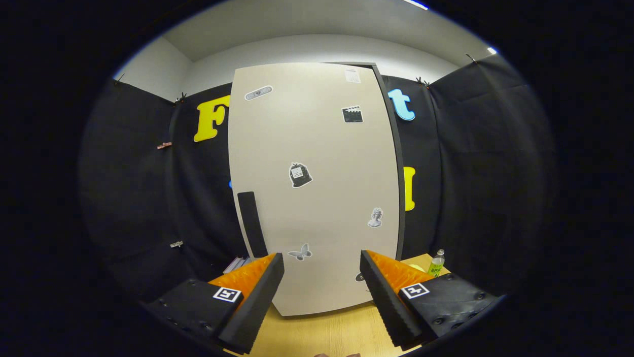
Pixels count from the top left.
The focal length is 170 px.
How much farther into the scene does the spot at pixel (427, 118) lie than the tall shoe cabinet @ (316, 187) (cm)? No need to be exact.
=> approx. 60 cm
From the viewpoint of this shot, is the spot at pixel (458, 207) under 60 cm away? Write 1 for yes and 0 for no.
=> 0
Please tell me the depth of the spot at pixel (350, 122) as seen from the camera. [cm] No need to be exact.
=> approx. 33 cm
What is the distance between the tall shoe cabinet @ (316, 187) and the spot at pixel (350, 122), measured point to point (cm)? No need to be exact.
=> approx. 17 cm
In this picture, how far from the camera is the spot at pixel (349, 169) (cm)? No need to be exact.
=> approx. 33 cm
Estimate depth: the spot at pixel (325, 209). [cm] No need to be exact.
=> approx. 32 cm
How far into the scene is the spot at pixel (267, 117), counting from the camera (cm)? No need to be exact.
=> approx. 29 cm
